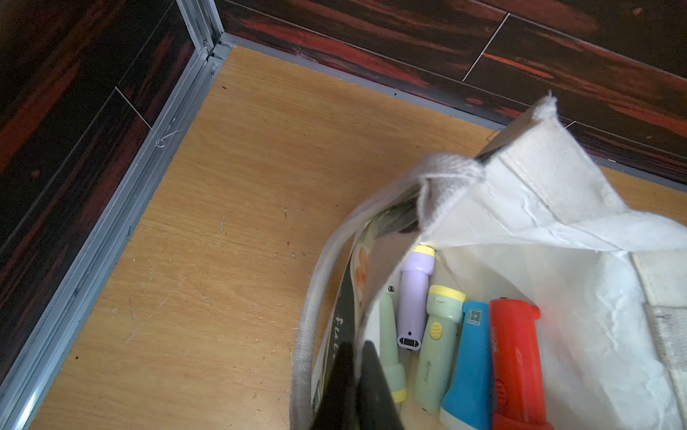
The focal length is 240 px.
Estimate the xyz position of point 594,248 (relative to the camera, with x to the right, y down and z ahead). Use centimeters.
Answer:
(16.0, 2.0, 15.7)

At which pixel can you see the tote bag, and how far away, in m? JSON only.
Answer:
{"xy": [538, 208], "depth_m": 0.126}

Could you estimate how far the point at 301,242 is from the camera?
33.3 centimetres

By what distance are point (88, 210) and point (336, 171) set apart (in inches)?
13.42

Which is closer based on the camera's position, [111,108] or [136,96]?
[111,108]

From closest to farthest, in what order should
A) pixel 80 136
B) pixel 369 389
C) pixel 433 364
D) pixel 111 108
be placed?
pixel 369 389 → pixel 433 364 → pixel 80 136 → pixel 111 108

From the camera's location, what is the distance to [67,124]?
0.275 metres

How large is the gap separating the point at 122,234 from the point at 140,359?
0.162 metres

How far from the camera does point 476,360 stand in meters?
0.223

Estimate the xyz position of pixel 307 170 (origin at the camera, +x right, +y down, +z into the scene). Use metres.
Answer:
(-0.065, -0.066, 0.371)

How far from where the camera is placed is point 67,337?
28.6cm

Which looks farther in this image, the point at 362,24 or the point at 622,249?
the point at 362,24

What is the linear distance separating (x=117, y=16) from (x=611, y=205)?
507mm

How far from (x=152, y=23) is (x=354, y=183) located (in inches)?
14.19

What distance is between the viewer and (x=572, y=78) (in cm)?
37.3

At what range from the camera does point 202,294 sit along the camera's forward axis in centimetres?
29.4

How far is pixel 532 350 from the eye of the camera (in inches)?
7.75

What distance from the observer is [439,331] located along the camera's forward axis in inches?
9.91
